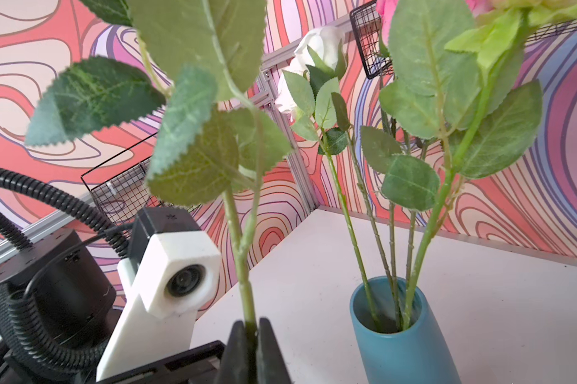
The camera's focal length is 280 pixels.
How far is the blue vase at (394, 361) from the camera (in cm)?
25.7
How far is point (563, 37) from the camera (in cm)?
36.7
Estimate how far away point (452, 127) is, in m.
0.163
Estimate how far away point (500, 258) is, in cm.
49.6
